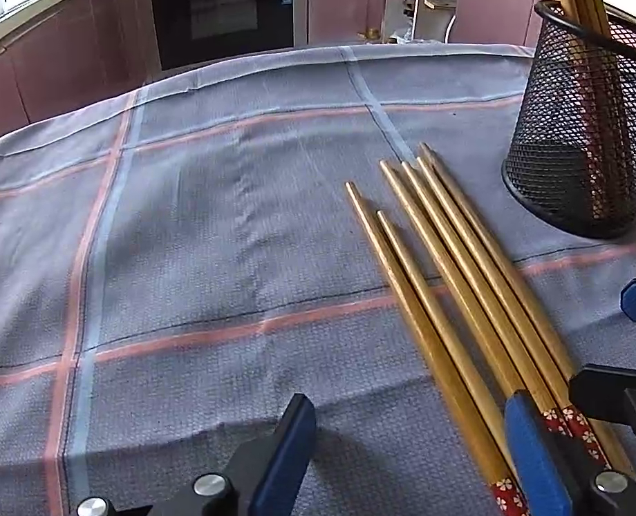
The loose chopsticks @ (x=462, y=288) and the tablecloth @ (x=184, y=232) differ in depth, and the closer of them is the loose chopsticks.
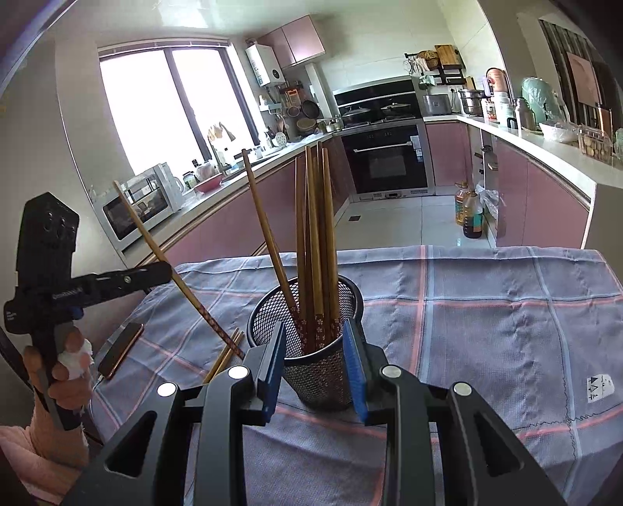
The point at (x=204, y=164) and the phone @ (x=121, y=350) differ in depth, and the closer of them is the phone @ (x=121, y=350).
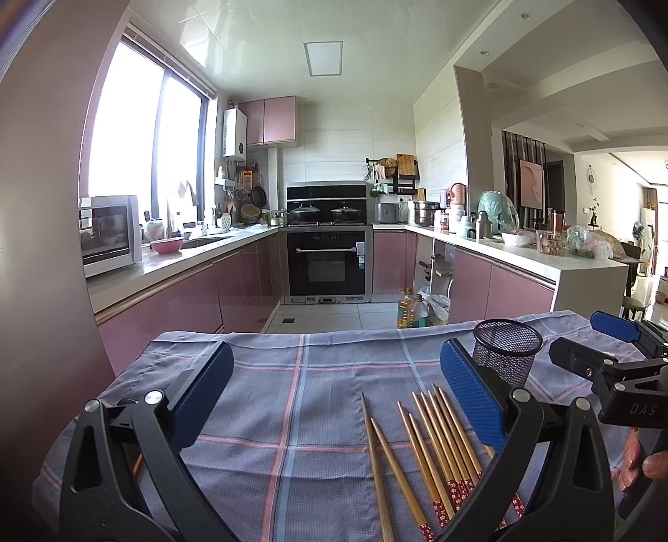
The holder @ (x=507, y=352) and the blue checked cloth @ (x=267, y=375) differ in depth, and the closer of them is the holder.
